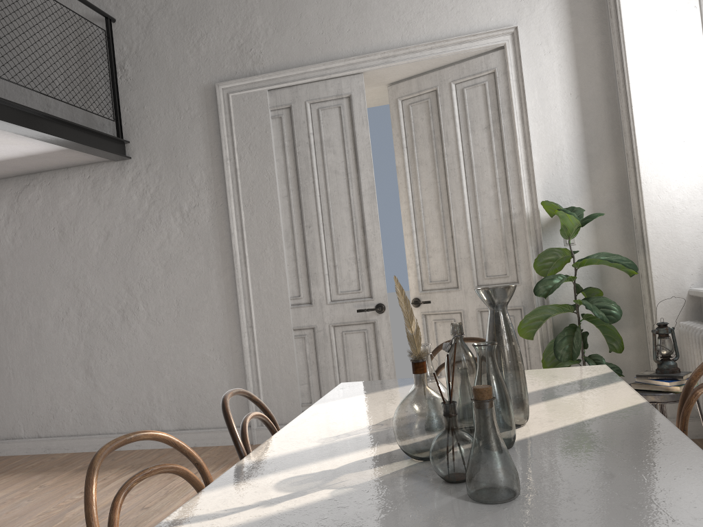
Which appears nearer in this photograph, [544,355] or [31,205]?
[544,355]

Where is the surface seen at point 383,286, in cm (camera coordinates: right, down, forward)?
(25, 14, 469)

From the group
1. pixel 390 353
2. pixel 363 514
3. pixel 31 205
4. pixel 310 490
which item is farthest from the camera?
pixel 31 205

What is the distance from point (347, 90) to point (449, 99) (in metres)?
0.80

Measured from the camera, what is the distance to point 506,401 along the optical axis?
1.46 metres

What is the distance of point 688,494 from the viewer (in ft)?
3.56

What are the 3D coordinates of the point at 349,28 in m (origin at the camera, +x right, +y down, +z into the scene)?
(-0.01, -1.86, 4.72)

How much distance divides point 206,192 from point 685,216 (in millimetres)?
3513

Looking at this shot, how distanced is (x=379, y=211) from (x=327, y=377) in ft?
137

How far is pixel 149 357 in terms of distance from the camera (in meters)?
5.13

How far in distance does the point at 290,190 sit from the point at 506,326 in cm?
343

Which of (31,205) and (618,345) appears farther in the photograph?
(31,205)

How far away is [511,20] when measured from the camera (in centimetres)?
445

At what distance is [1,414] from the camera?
547cm

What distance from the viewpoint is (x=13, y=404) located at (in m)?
5.44

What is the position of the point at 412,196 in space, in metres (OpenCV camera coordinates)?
(0.50, -0.59, 5.01)

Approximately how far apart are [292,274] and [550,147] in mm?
2175

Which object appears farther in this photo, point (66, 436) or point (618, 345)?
point (66, 436)

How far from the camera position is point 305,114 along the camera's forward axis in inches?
190

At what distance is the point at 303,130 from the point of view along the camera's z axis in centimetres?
483

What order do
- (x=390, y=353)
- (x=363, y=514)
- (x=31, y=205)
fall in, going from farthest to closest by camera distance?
(x=31, y=205)
(x=390, y=353)
(x=363, y=514)

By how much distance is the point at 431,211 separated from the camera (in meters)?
4.91

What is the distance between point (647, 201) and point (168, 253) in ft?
11.9
